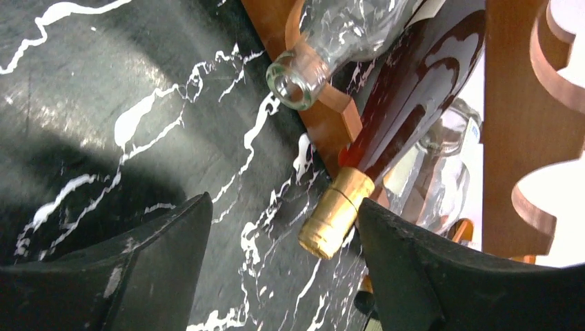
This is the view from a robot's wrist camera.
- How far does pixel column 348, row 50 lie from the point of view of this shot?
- 16.8 centimetres
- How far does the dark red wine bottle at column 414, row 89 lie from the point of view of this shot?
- 23.9 centimetres
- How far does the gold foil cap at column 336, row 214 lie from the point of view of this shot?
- 19.9 centimetres
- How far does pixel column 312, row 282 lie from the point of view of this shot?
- 26.5 centimetres
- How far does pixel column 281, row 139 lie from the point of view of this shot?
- 20.8 centimetres
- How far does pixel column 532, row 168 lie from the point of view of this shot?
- 14.8 centimetres
